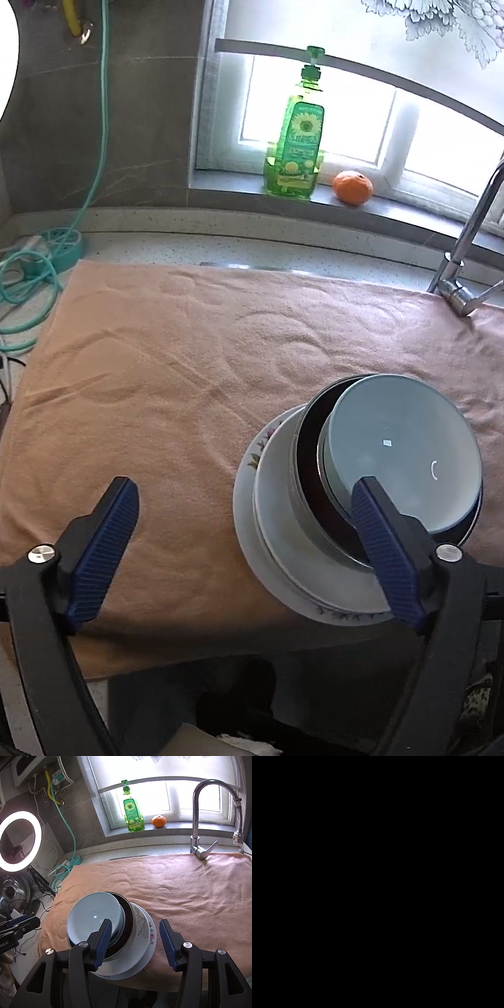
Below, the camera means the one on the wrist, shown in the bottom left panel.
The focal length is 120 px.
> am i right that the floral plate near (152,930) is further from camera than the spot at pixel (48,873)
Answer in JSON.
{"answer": false}
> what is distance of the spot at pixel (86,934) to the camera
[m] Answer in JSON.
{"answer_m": 0.189}
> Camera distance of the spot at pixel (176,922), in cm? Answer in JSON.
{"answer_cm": 26.0}
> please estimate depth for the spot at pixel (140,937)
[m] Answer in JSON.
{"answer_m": 0.226}
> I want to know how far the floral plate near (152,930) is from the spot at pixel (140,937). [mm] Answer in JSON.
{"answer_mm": 35}
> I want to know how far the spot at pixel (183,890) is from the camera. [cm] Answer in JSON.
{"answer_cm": 32.0}
